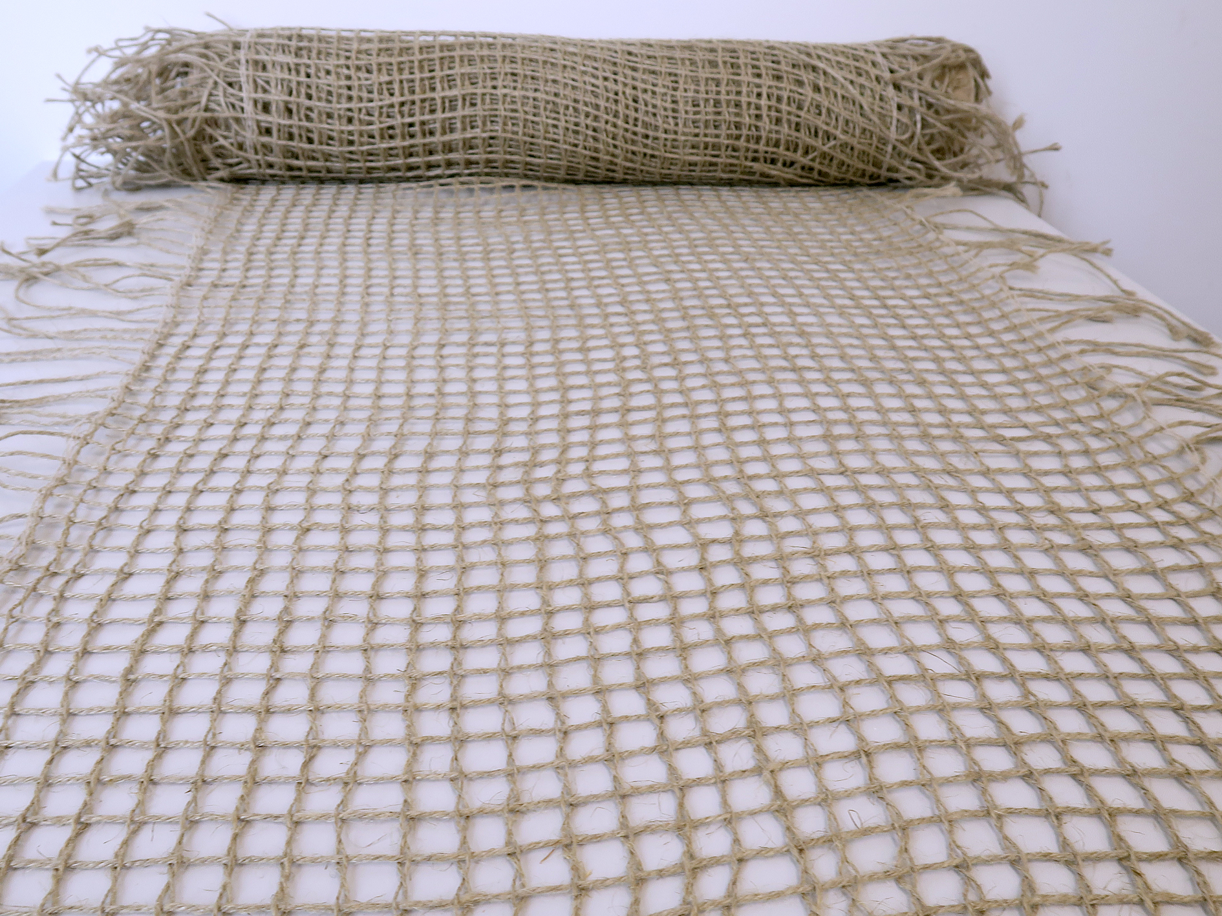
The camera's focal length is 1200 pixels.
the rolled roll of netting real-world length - 0.620 metres
